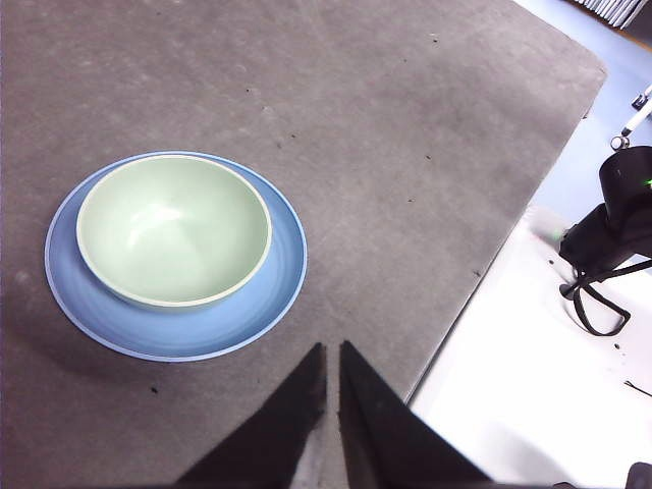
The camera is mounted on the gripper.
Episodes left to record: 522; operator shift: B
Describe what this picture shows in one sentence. A pale green bowl sits on a blue plate on a worn grey surface, with dark gripper fingers at the bottom edge and a white surface holding black equipment to the right.
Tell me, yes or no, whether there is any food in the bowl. No, it's empty.
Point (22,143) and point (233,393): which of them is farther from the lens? point (22,143)
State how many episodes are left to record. 522 episodes
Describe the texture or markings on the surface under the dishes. It is a mottled grey with scattered small dark specks and scuffs.
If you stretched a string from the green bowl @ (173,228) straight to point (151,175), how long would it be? approximately 4.9 cm
